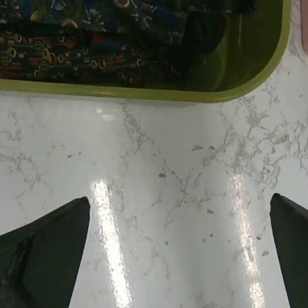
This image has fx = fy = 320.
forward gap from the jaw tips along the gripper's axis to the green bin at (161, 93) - 137 mm
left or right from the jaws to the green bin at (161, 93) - left
